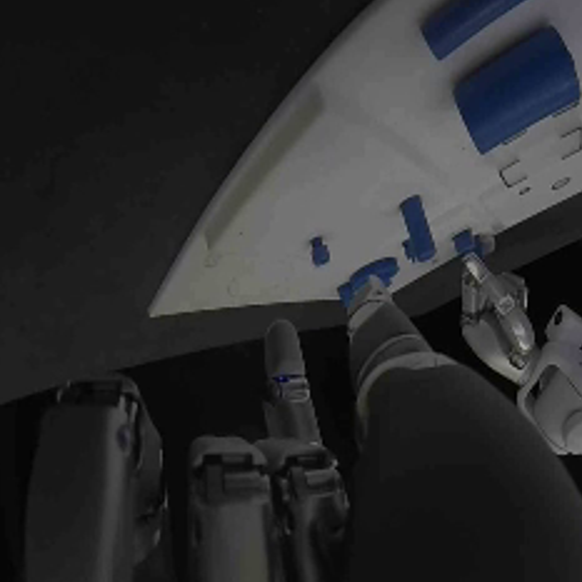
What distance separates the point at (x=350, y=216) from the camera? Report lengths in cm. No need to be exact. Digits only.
24
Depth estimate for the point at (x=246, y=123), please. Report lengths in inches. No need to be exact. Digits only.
7
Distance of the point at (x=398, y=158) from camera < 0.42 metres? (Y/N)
Y
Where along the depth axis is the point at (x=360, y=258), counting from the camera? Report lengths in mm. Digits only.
357
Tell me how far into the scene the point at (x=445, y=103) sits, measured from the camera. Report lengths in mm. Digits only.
176
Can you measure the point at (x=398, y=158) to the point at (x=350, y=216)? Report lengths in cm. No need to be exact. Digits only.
6
